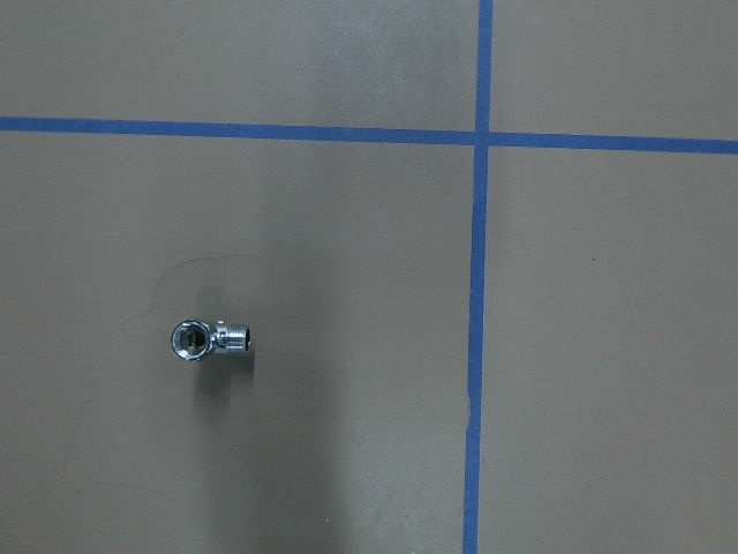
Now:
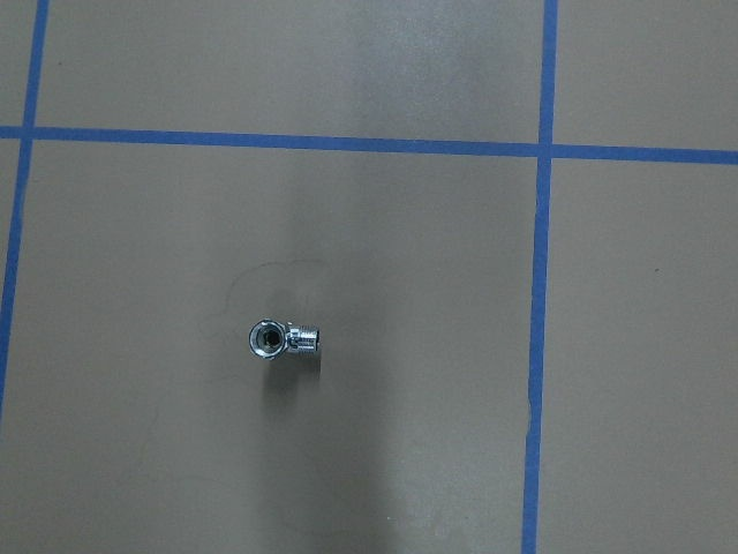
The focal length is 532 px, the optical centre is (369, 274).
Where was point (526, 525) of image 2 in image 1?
[467, 521]
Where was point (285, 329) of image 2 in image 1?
[210, 329]
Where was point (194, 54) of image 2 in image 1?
[112, 36]
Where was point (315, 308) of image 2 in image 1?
[247, 305]
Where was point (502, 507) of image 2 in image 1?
[443, 503]
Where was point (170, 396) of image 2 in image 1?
[94, 402]
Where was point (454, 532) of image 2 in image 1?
[395, 531]
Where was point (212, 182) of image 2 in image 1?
[135, 174]
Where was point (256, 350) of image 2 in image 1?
[179, 352]
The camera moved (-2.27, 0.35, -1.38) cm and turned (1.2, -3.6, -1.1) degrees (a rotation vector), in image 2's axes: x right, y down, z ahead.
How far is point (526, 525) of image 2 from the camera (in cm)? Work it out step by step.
In image 1: (467, 521)
Lens distortion: small
With the camera's turn undone = (467, 521) rotated by (-1.2, 3.6, 1.1) degrees = (498, 540)
Shift in x = 498 - 526 = -28 px
Pixels from centre = 498 - 369 = 129 px
Depth = (focal length * move right - pixels from centre * move ahead) / shift = (532 * (-2.27) - 129 * (-1.38)) / (-28) = (-1207.64 - (-178.02)) / (-28) = -1029.62 / (-28) = 36.8 cm
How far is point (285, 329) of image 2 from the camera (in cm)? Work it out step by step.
In image 1: (210, 329)
Lens distortion: small
With the camera's turn undone = (210, 329) rotated by (-1.2, 3.6, 1.1) degrees = (244, 337)
Shift in x = 244 - 285 = -41 px
Pixels from centre = 244 - 369 = -125 px
Depth = (focal length * move right - pixels from centre * move ahead) / shift = (532 * (-2.27) - (-125) * (-1.38)) / (-41) = (-1207.64 - 172.5) / (-41) = -1380.14 / (-41) = 33.7 cm
